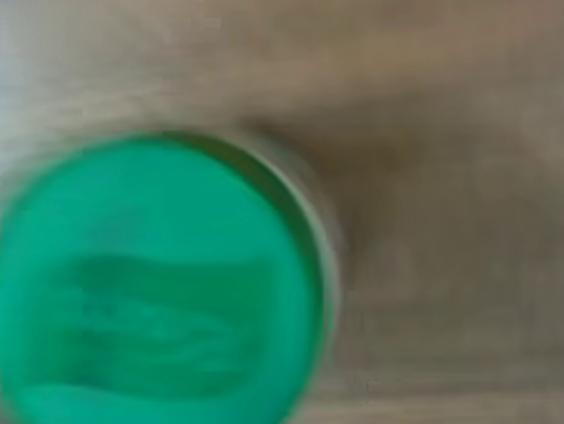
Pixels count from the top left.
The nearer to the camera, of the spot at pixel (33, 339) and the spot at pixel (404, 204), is the spot at pixel (33, 339).
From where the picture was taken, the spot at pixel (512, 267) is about 21.7 centimetres away.
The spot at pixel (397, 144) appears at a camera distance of 21.7 centimetres.
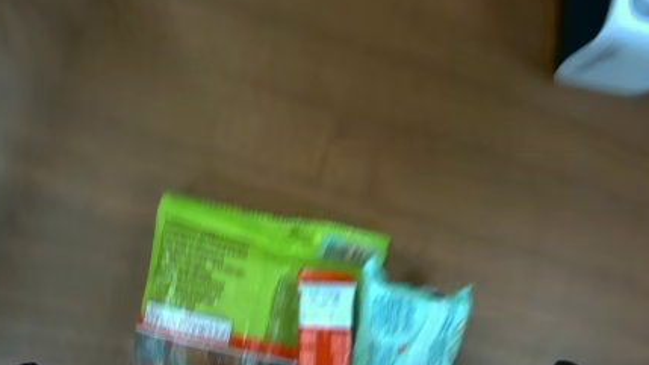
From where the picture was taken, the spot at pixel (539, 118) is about 37.0 centimetres away.
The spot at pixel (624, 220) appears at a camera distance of 38.2 centimetres.
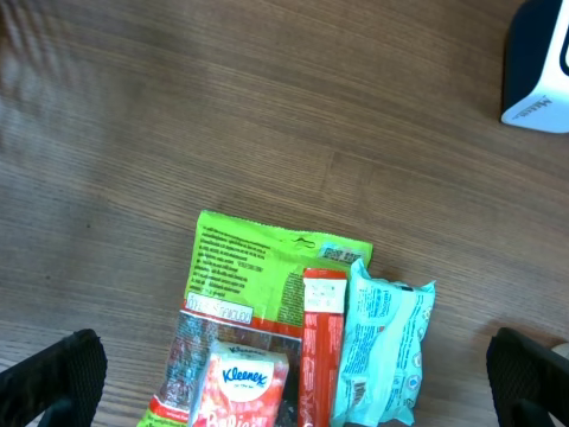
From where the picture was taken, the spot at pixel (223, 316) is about 27.5 centimetres away.
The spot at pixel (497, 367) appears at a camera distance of 8.9 centimetres.
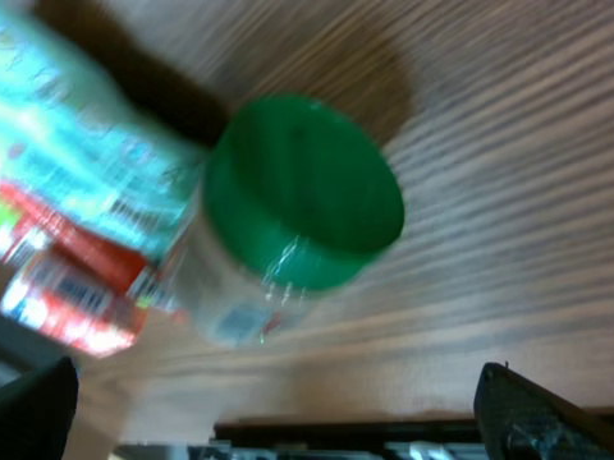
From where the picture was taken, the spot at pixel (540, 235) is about 17.3 centimetres away.
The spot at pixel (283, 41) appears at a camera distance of 14.0 centimetres.
